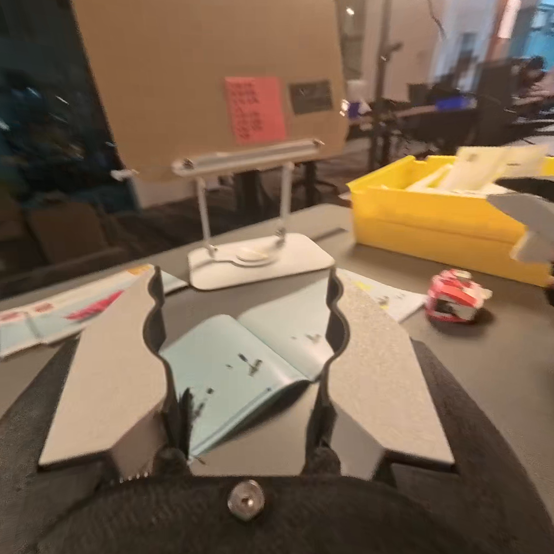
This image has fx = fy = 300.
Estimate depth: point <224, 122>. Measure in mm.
about 408 millimetres
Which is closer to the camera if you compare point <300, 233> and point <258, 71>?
point <258, 71>
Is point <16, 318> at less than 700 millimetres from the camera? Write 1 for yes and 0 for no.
1
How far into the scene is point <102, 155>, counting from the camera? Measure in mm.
about 3604 millimetres
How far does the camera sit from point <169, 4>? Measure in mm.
about 365 millimetres
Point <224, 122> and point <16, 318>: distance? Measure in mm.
about 388 millimetres
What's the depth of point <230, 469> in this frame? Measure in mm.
about 197 millimetres
